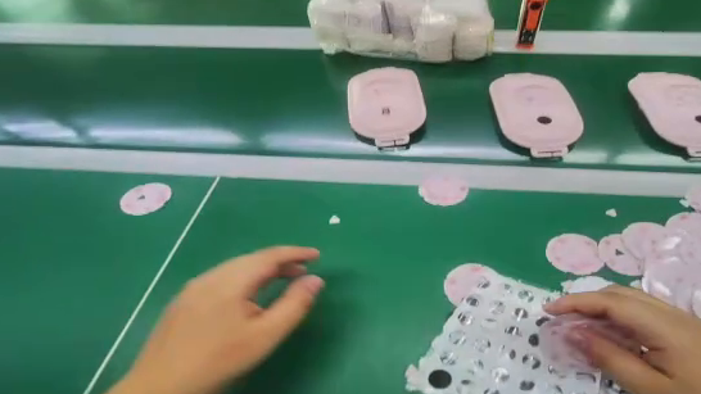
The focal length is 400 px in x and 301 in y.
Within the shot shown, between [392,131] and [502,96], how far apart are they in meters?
0.155

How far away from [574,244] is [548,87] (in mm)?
276

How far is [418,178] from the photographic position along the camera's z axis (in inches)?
16.94

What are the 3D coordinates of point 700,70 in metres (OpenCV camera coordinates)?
(0.515, -0.249, 0.509)

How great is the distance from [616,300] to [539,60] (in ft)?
1.683

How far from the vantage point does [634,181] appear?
38.6 centimetres

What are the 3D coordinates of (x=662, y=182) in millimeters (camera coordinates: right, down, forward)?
(330, -20, 379)

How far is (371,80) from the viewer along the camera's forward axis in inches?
21.04

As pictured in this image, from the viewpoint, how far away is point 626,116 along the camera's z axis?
454 millimetres

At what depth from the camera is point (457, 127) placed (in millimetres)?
493

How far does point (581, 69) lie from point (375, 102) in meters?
0.317

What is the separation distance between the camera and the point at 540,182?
15.91 inches

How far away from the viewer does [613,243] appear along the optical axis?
0.340 meters

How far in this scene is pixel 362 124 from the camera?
49.0cm

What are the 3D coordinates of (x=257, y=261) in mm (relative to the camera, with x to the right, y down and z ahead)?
(-59, 56, 286)

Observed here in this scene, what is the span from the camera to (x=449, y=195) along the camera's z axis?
1.342 feet
